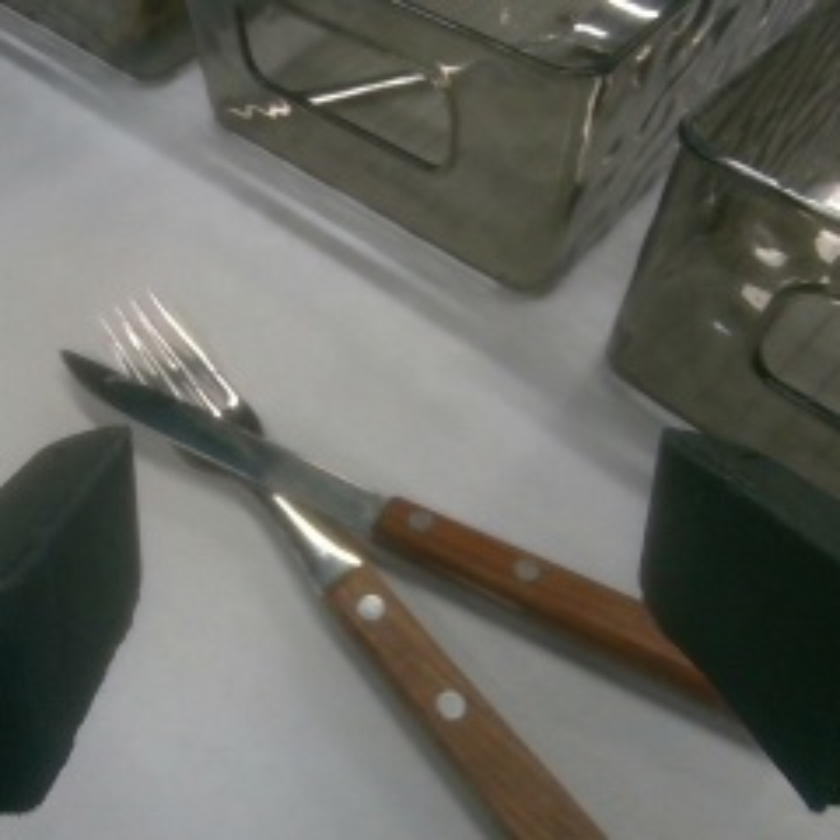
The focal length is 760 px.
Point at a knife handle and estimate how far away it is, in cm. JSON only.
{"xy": [596, 614], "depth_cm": 16.8}
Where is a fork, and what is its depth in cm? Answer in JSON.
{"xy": [166, 358], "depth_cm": 23.2}
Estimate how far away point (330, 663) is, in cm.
17.9
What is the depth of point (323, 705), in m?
0.17
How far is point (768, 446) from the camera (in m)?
0.18
